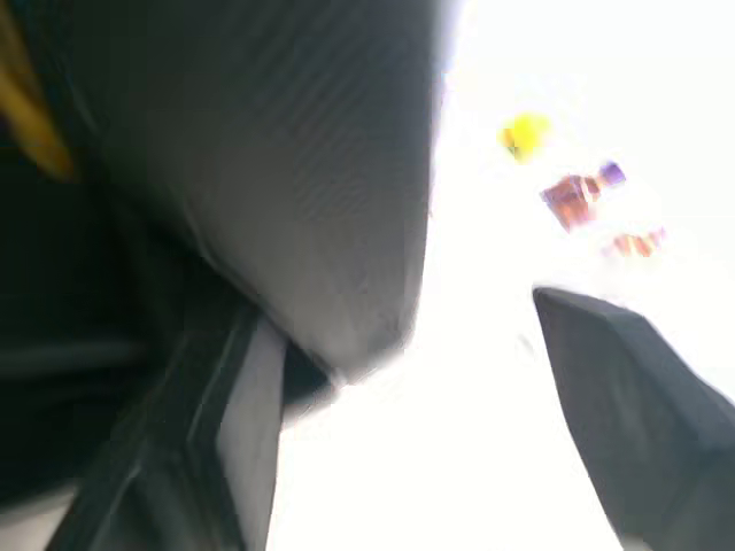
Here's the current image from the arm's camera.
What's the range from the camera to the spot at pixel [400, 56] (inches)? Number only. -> 2.2
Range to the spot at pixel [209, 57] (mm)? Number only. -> 51
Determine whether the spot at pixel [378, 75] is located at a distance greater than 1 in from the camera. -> yes
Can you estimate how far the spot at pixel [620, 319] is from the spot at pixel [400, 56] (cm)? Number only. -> 5.3
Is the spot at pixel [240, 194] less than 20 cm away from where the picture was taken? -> yes
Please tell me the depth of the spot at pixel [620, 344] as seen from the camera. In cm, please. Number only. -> 6.8
